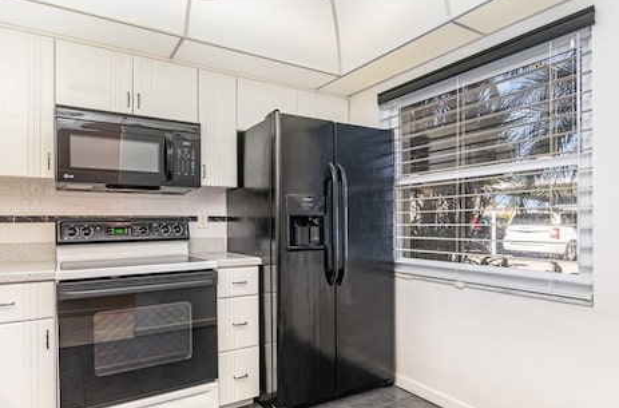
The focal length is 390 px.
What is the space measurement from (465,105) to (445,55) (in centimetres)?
36

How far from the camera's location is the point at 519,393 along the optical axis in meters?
2.04

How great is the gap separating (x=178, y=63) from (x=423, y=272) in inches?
83.7

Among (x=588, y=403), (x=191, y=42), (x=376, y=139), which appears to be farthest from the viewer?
(x=376, y=139)

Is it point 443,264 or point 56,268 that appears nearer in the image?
point 56,268

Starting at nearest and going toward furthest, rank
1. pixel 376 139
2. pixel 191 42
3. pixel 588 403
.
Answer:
pixel 588 403
pixel 191 42
pixel 376 139

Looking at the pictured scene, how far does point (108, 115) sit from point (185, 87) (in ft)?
1.89

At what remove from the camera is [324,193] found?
2492 millimetres

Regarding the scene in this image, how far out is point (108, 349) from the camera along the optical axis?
187cm

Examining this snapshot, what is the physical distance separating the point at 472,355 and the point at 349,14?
226cm

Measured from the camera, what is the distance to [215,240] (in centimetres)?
288

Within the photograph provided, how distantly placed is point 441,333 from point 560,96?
149 centimetres

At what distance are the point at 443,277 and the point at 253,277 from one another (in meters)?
1.22

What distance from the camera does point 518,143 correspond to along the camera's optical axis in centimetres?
215

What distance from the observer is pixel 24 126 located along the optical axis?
2.07 m

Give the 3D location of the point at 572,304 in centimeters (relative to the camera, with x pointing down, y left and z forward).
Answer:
(49, -126, 187)

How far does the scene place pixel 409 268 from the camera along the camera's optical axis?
2736mm

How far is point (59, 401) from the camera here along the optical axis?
1752 millimetres

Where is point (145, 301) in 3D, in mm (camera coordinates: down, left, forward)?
(513, 862, 1971)

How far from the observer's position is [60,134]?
2.02 metres

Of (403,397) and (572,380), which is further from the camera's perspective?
(403,397)

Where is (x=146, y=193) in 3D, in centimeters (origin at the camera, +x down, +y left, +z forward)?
(-7, 110, 260)
